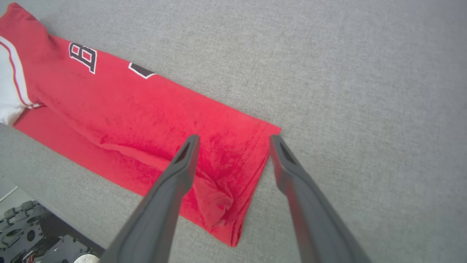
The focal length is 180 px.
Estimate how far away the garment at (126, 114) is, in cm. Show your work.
Actual span ≈ 12.9 cm
Endpoints: (98, 174), (147, 70)
Span in the image = √((147 − 98)² + (174 − 70)²) = 115 px
Depth = focal length × actual span ÷ span in the image = 180 × 12.9 ÷ 115 = 20.2 cm
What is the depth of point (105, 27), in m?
0.25
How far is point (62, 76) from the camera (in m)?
0.22
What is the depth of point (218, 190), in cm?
16.3
